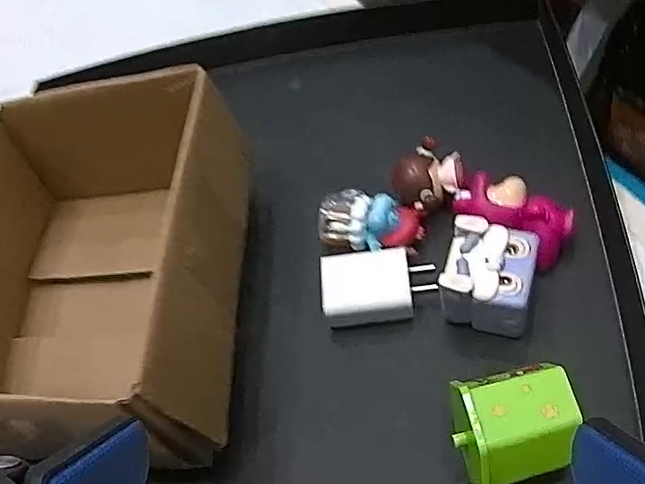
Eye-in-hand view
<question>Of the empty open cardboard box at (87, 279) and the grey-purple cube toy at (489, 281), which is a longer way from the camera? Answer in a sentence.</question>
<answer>Of the empty open cardboard box at (87, 279) and the grey-purple cube toy at (489, 281), the one with the larger depth is the empty open cardboard box.</answer>
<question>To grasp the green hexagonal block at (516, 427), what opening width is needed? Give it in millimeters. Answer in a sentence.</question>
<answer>The true width of the green hexagonal block at (516, 427) is 56 mm.</answer>
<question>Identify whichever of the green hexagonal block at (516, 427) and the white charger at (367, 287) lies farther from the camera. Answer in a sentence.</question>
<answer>Comparing the green hexagonal block at (516, 427) with the white charger at (367, 287), the object at greater depth is the white charger.</answer>
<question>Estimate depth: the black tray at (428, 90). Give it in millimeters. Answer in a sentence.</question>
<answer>The distance between the lens and the black tray at (428, 90) is 430 mm.</answer>
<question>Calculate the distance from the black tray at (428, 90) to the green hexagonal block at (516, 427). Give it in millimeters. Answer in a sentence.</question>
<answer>The green hexagonal block at (516, 427) lies at a distance from the black tray at (428, 90) of about 248 mm.</answer>
